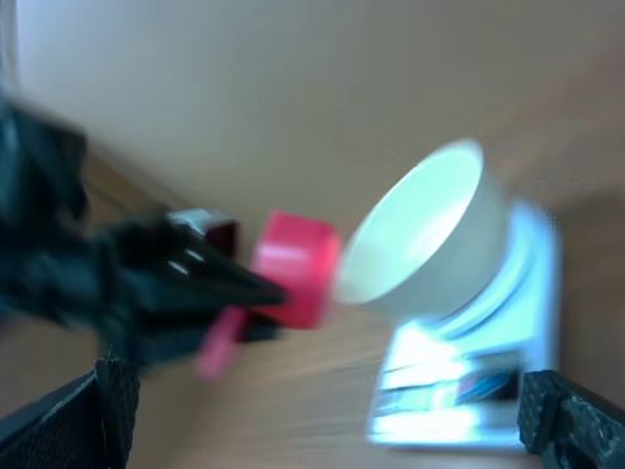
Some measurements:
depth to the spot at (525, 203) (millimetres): 413
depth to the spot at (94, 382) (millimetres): 85
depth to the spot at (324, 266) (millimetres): 286
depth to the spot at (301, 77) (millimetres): 692
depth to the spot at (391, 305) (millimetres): 312
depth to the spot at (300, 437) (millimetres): 480
